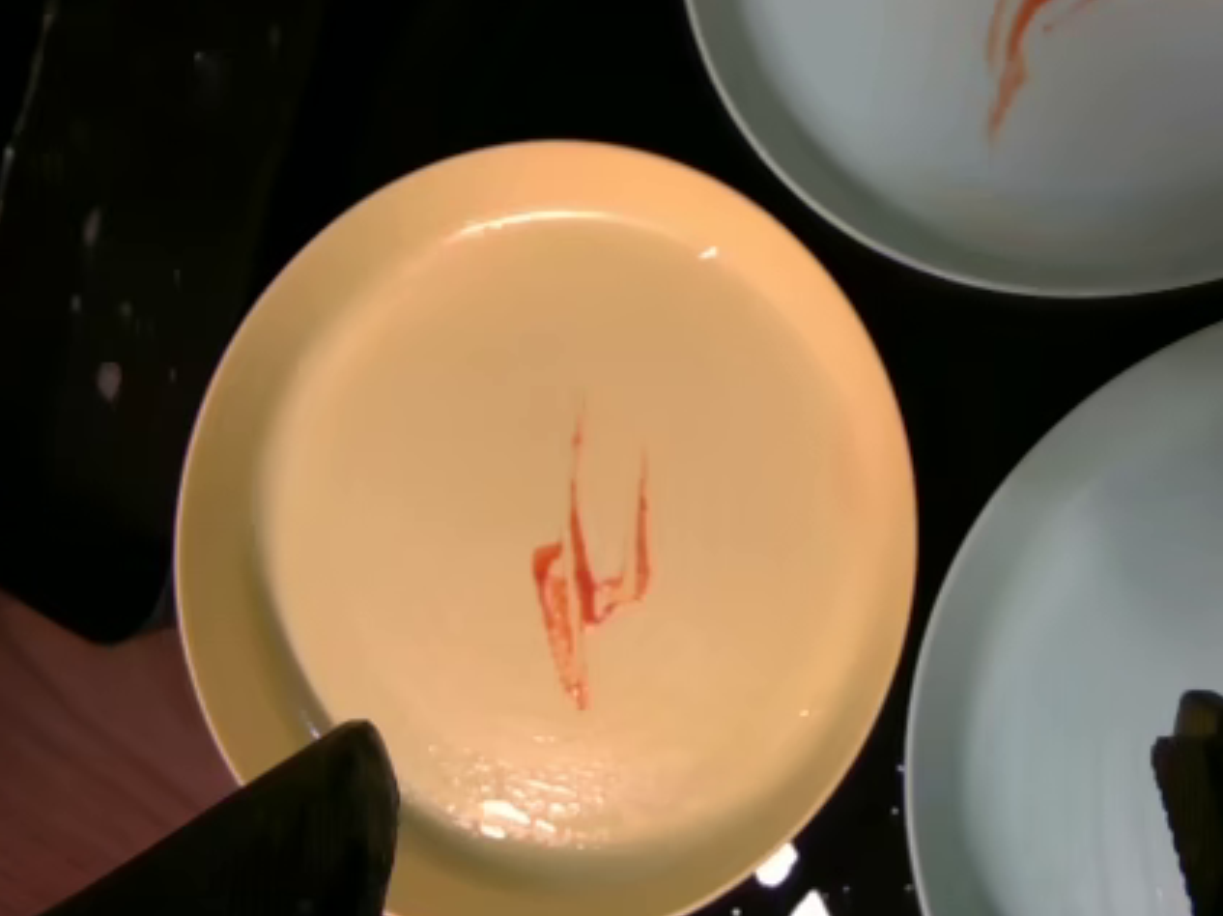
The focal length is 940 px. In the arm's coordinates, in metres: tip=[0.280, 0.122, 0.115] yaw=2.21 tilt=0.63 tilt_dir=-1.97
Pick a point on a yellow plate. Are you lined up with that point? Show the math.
Yellow plate: at (546, 534)
Where the gripper would land if it went straight down: (932, 661)
Error right in the picture: about -0.097 m
Error up in the picture: about 0.025 m
Picture right, in the arm's axes = (cos(yaw), sin(yaw)) = (cos(2.21), sin(2.21)) = (-0.597, 0.803)
Picture up, in the arm's axes = (-sin(yaw), cos(yaw)) = (-0.803, -0.597)
Move = error right * picture right + error up * picture up = -0.097 * (-0.597, 0.803) + 0.025 * (-0.803, -0.597) = (0.038, -0.093) m
New position = tip + move = (0.280, 0.122) + (0.038, -0.093) = (0.318, 0.029) m
Length of the move = sqrt(0.038^2 + (-0.093)^2) = 0.100 m
Lined up (within 0.02 m)? 0.100 >= 0.02, so no
